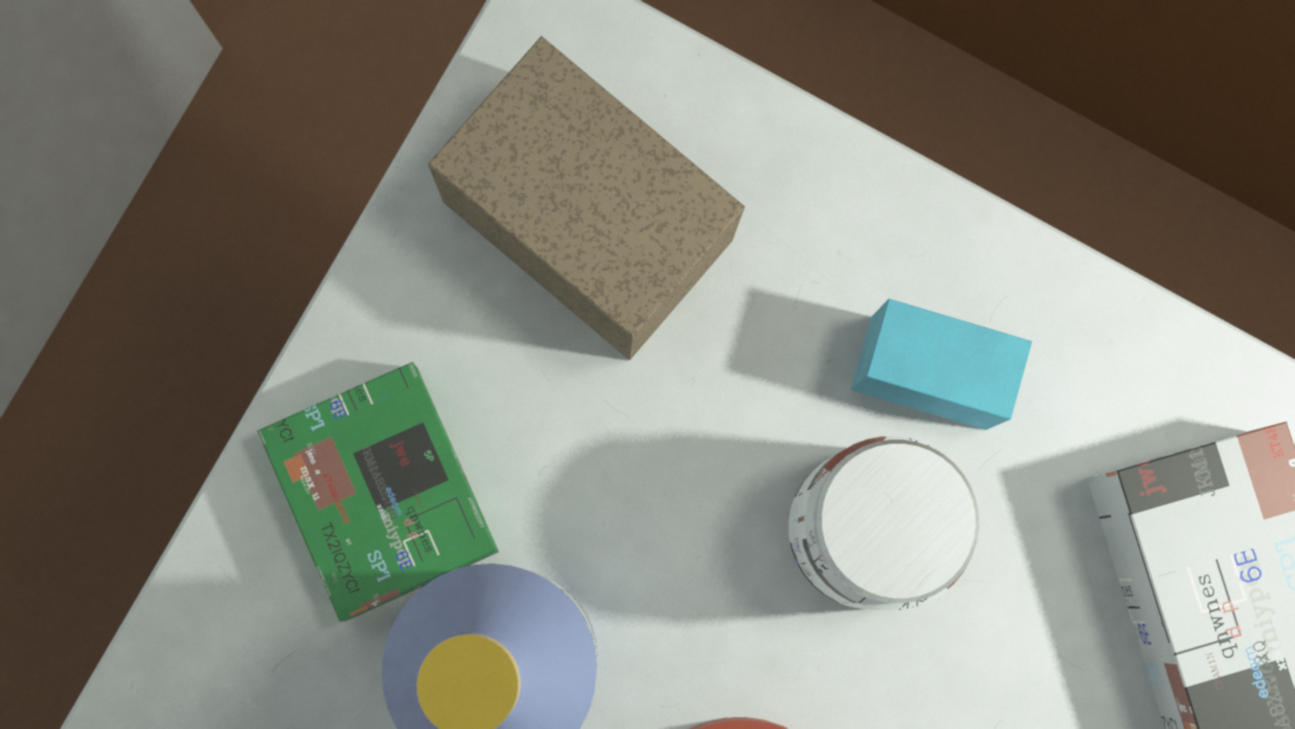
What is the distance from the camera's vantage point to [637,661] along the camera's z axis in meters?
0.890

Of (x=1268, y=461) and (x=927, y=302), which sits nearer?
(x=1268, y=461)

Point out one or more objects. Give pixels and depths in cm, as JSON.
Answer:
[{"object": "bottle", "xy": [495, 662], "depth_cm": 59.1}, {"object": "jar", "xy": [884, 525], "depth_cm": 80.2}]

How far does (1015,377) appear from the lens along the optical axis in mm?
852

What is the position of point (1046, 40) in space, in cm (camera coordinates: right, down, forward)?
(33.4, -27.1, 166.5)

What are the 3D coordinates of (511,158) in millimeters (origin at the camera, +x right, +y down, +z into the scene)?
(-57, -86, 830)

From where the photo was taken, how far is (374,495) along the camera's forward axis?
870mm

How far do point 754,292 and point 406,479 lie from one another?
180mm

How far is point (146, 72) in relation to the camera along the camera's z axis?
162.8 centimetres

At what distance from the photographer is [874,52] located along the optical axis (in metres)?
1.791

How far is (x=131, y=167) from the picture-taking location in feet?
5.629

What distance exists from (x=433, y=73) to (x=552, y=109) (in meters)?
0.970

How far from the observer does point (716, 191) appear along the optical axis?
2.725 ft

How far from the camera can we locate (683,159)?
32.75 inches

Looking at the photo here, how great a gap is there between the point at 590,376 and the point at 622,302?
88 mm

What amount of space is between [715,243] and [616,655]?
193 mm

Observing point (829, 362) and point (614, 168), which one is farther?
point (829, 362)
